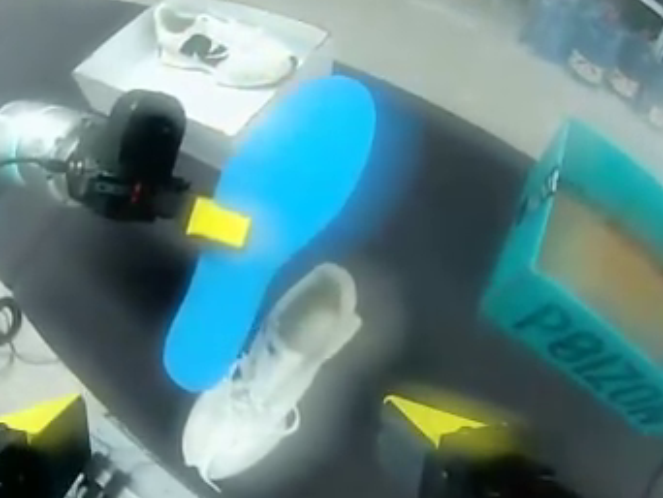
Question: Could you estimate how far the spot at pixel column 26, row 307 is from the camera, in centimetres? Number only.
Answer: 50.0

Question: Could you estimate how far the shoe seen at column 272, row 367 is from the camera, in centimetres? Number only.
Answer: 37.9

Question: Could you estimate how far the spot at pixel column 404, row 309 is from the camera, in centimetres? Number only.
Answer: 53.7

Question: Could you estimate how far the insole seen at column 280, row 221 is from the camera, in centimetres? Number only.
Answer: 26.7

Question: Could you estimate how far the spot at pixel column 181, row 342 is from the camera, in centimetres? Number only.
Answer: 29.1

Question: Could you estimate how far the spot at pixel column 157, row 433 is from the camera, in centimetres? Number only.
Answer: 44.7

